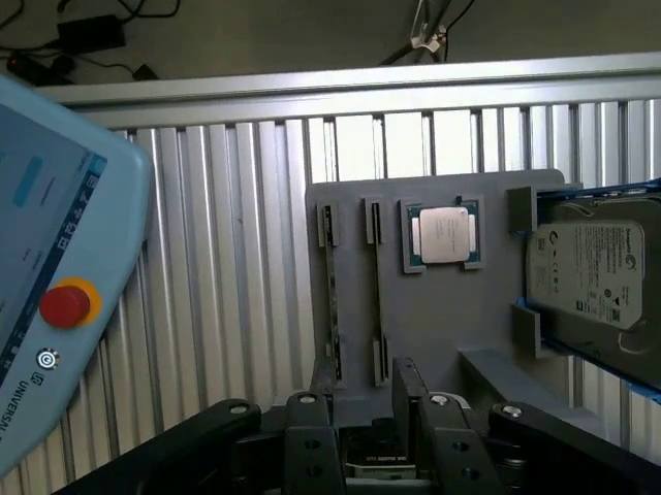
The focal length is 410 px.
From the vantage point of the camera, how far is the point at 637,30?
111.6 centimetres

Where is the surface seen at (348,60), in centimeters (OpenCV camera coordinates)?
(5.4, -55.1, 115.9)

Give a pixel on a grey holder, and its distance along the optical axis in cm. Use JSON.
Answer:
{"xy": [445, 330], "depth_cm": 33.2}

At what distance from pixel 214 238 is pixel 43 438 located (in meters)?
0.21

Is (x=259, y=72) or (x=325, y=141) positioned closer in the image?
(x=325, y=141)

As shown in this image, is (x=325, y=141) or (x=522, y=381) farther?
(x=325, y=141)

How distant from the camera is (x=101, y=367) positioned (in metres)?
0.34

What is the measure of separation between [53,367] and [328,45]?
43.76 inches

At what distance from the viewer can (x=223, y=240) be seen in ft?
1.10

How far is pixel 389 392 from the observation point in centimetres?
33.3

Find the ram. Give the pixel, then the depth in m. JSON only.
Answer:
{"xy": [331, 299], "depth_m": 0.315}

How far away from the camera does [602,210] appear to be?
0.23m

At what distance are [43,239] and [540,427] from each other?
0.34 metres

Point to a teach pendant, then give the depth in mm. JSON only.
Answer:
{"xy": [52, 258], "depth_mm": 302}

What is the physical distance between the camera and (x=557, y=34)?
111.8 cm

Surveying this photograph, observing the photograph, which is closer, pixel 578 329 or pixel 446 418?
pixel 446 418

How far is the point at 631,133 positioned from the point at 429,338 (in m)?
0.24

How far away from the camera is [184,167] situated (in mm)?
336

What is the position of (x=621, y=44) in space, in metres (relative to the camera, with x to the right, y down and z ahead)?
(0.808, -0.576, 1.114)

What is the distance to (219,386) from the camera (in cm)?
34.3

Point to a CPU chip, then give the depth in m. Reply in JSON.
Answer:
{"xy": [445, 236], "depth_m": 0.313}
